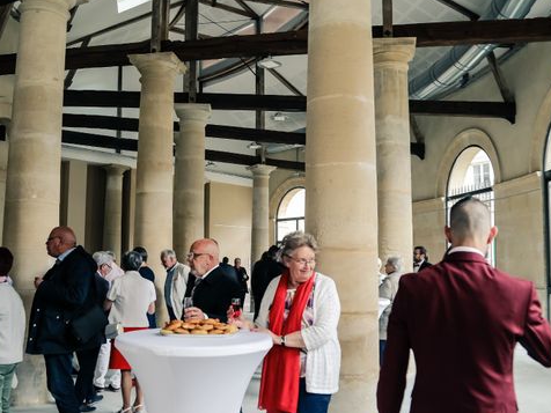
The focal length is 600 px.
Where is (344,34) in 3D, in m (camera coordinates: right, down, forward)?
(0.53, -1.34, 4.71)

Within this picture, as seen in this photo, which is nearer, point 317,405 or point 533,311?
point 533,311

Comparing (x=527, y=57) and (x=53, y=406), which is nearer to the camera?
(x=53, y=406)

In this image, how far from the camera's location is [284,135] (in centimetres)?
1559

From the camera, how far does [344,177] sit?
453 cm

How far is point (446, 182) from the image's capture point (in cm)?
1615

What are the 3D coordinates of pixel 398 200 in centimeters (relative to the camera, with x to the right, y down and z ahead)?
(185, -9, 908)

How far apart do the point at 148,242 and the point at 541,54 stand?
8291 millimetres

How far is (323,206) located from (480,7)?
354 inches

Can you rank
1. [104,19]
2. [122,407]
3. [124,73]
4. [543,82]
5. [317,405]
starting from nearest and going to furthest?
[317,405], [122,407], [543,82], [104,19], [124,73]

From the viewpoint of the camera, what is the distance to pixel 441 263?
2.24 meters

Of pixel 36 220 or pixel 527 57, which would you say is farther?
pixel 527 57

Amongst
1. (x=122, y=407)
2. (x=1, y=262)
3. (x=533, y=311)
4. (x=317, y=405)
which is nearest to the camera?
(x=533, y=311)

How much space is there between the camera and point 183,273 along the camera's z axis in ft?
19.7

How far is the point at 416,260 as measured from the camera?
31.6 feet

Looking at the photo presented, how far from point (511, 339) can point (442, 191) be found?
14.7 meters

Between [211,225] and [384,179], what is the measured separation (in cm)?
1476

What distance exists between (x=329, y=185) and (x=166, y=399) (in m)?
2.07

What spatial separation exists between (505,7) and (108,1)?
8192 mm

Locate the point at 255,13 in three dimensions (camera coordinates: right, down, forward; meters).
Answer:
(-0.55, -5.24, 16.41)

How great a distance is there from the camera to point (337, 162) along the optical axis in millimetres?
4557

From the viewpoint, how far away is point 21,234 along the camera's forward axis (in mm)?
6212

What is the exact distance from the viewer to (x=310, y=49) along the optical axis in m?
4.87
